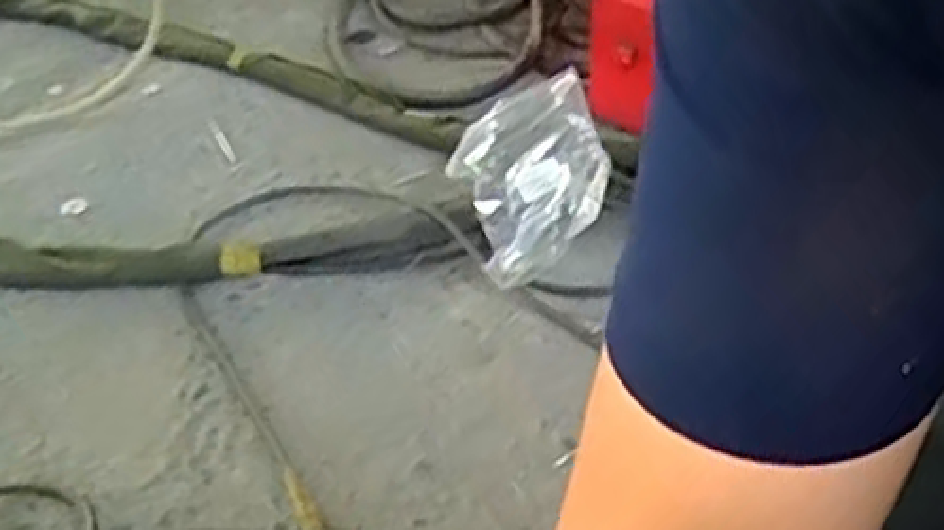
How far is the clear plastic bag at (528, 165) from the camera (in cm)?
118.5
